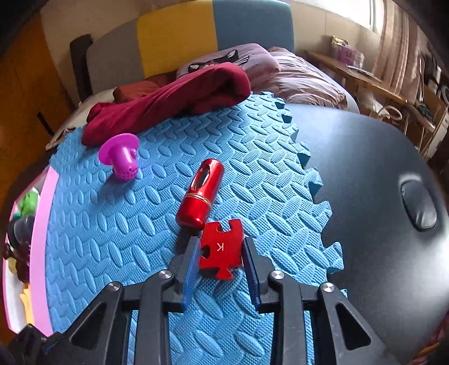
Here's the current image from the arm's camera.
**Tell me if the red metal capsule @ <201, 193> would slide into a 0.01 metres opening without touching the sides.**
No

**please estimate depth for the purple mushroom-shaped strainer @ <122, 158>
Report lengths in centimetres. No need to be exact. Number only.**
17

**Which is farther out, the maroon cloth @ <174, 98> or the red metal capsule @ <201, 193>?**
maroon cloth

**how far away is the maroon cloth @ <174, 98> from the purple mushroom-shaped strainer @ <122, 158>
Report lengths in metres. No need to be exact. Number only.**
0.12

